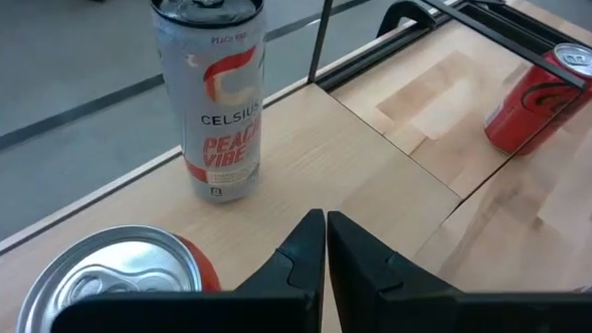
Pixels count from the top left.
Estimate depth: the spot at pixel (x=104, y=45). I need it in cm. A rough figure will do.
Around 168 centimeters
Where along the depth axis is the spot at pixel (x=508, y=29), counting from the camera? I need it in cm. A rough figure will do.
Around 56 centimeters
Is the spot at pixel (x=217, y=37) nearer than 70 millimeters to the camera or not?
No
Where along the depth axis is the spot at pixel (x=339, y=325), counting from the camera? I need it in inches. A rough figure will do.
Around 9 inches
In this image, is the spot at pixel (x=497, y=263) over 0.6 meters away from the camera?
No
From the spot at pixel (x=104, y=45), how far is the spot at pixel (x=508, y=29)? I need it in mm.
Around 1804 millimeters
